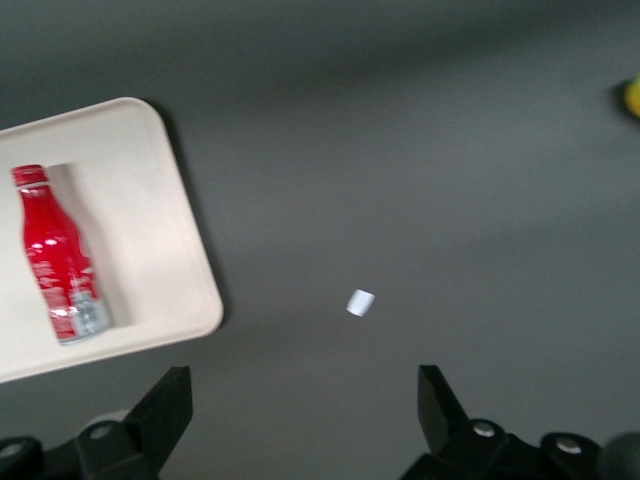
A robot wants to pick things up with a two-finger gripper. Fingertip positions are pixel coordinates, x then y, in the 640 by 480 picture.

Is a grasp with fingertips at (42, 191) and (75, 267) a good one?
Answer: No

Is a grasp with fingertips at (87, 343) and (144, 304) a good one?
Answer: No

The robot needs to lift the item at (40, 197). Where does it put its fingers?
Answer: [[20, 234], [98, 226]]

